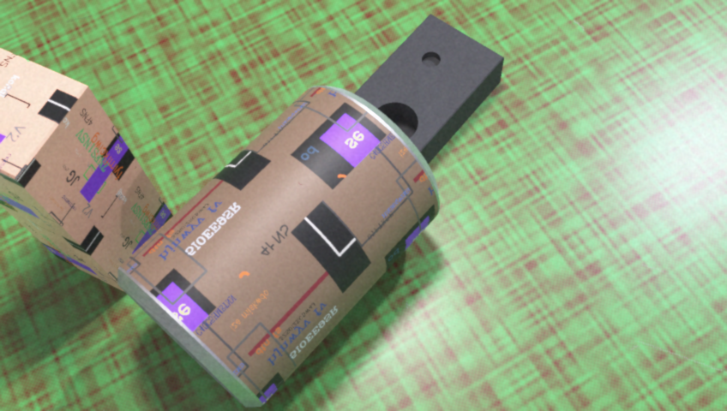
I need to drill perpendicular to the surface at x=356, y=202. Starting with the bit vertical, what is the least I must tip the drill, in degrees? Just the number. 36
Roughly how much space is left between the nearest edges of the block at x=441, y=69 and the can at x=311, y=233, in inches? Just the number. 0.2
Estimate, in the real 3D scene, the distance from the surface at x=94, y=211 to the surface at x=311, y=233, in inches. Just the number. 3.4
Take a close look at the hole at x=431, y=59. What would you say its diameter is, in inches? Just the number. 0.3
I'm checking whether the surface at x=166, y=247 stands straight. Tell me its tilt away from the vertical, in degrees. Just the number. 64
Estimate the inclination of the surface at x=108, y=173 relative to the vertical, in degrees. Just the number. 0
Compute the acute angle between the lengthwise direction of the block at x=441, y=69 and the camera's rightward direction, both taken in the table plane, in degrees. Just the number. 50
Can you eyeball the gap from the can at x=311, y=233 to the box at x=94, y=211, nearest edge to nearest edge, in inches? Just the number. 0.6
